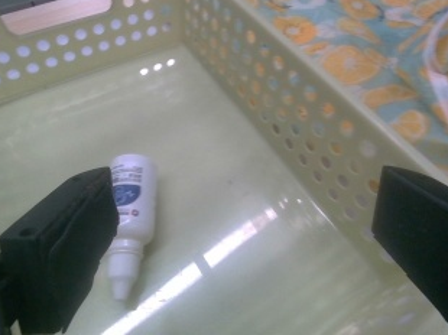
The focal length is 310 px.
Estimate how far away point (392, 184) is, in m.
0.085
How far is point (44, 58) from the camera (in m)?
0.252
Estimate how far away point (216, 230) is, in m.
0.205
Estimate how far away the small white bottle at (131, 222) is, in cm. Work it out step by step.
True size ≈ 7.8 cm
Edge pixels: (131, 289), (133, 155)
Size in pixels = √((133 − 131)² + (289 − 155)²) = 134 px
Distance from the camera = focal length × true size ÷ size in pixels = 310 × 7.8 ÷ 134 = 18.0 cm
